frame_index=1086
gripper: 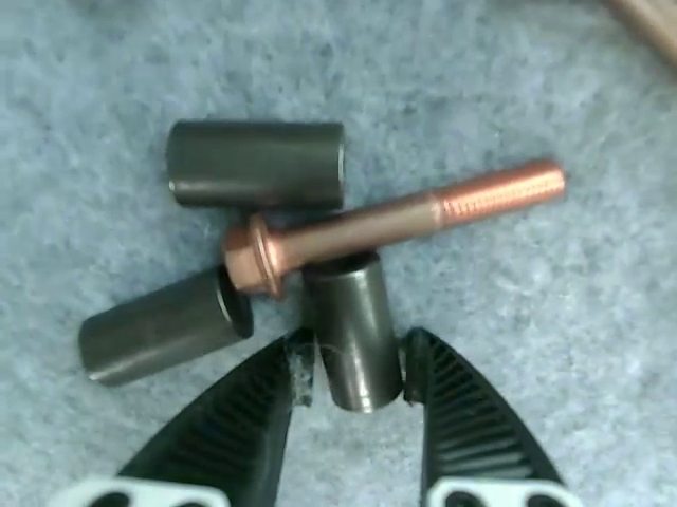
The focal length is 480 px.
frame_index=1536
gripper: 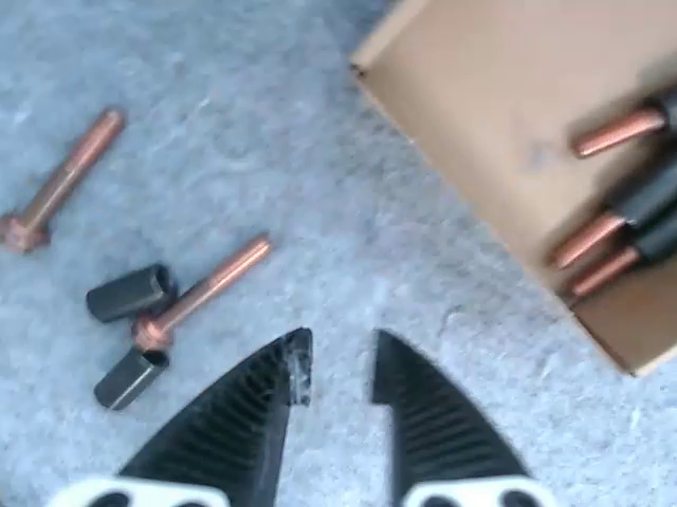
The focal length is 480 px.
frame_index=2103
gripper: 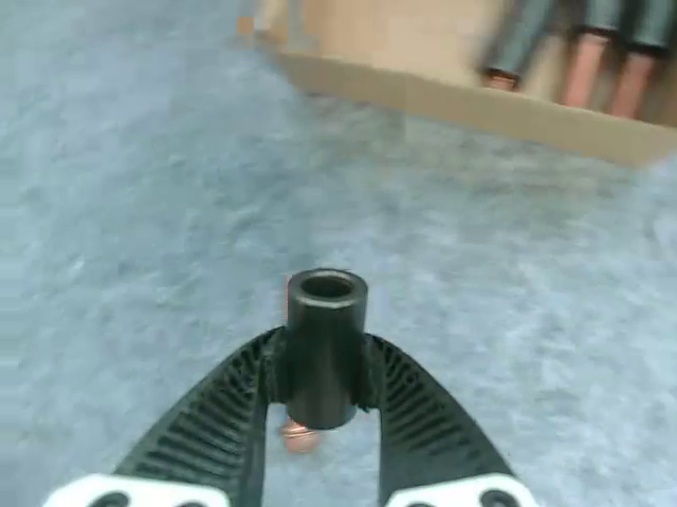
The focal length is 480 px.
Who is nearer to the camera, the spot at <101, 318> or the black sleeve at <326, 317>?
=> the black sleeve at <326, 317>
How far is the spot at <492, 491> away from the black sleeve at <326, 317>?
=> 5 cm
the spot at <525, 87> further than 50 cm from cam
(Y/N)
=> N
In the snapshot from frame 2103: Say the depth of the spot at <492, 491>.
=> 8 cm
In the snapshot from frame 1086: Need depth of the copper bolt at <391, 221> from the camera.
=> 10 cm
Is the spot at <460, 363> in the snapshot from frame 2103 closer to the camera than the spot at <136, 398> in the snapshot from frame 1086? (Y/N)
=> N
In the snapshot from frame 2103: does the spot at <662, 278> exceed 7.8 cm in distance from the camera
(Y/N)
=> Y
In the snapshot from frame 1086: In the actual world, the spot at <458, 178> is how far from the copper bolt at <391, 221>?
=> 2 cm
